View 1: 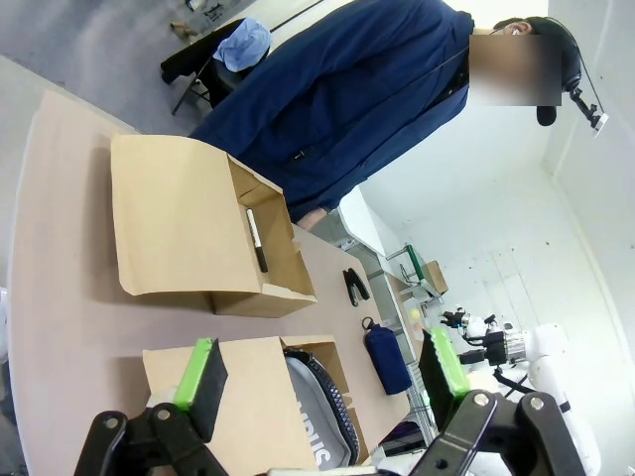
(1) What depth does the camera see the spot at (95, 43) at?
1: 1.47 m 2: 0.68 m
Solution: 1: 1.47 m
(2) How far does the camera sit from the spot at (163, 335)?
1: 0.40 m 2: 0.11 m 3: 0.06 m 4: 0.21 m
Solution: 1: 0.40 m
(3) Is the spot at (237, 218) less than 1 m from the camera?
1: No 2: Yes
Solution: 2: Yes
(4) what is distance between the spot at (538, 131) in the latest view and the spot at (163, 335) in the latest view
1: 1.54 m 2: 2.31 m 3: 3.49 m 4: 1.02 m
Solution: 3: 3.49 m
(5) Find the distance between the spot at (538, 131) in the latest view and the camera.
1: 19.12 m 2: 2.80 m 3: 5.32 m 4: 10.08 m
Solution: 2: 2.80 m
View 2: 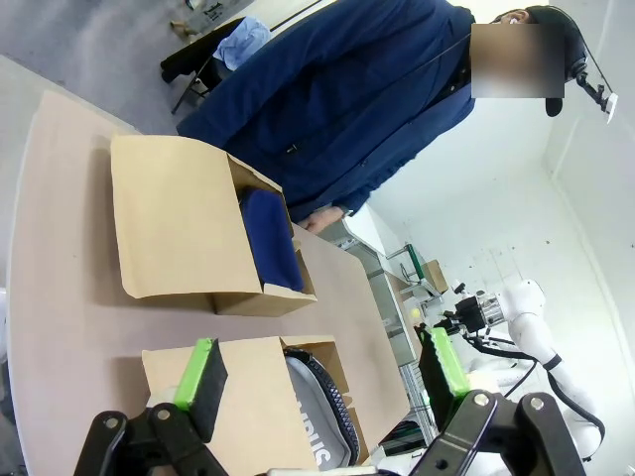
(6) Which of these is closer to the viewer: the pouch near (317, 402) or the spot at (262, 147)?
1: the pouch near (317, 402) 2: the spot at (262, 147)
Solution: 1: the pouch near (317, 402)
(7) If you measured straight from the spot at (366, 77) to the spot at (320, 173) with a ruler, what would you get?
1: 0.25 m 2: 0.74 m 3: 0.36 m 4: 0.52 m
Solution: 1: 0.25 m
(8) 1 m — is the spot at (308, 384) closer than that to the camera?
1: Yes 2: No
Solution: 1: Yes
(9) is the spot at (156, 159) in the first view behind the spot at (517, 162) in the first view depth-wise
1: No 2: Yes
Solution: 1: No
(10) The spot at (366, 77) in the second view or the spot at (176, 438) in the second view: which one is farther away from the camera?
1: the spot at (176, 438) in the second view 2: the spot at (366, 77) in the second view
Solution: 2: the spot at (366, 77) in the second view
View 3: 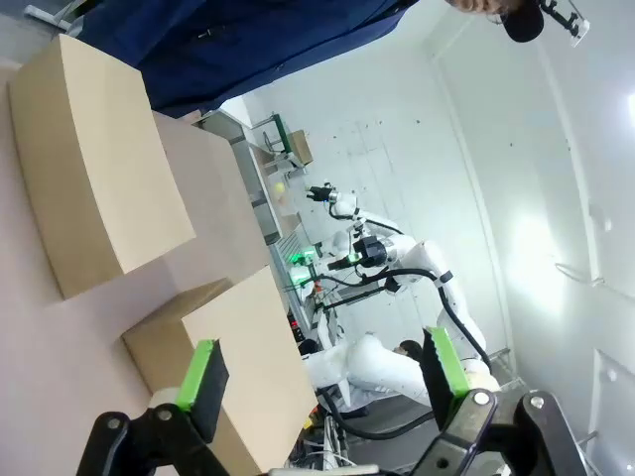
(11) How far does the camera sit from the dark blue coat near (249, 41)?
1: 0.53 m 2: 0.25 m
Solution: 1: 0.53 m
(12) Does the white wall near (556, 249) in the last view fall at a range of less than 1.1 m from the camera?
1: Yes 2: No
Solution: 2: No
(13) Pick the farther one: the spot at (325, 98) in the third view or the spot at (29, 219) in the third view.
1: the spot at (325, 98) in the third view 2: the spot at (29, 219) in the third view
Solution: 1: the spot at (325, 98) in the third view
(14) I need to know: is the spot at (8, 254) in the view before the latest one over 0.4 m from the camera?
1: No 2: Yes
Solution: 1: No
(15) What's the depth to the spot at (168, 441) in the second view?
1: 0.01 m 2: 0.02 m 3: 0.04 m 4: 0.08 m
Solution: 4: 0.08 m
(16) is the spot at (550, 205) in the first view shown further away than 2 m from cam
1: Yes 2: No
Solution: 1: Yes
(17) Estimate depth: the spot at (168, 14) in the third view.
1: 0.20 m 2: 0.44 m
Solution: 2: 0.44 m
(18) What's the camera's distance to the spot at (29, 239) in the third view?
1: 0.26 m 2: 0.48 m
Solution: 1: 0.26 m
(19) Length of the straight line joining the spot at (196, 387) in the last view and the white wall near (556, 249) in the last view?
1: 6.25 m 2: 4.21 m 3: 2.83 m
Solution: 3: 2.83 m
